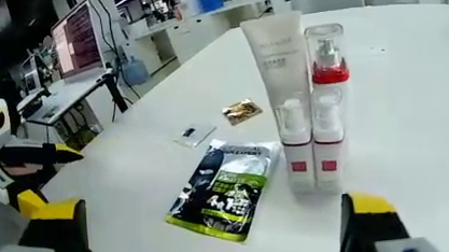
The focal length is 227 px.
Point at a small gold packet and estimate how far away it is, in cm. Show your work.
Pixel: (242, 112)
Endpoints: (226, 117), (256, 105)
Size in the image = √((256 - 226)² + (117 - 105)²) = 32 px
Actual size ≈ 6.3 cm
Distance = focal length · actual size / size in the image = 227 · 6.3 / 32 = 44.7 cm
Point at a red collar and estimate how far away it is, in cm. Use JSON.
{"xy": [331, 73], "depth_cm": 18.8}
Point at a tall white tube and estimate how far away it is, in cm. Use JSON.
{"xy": [266, 80], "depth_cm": 22.8}
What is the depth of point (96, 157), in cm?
47.3
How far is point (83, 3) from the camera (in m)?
0.568
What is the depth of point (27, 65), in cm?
117.9
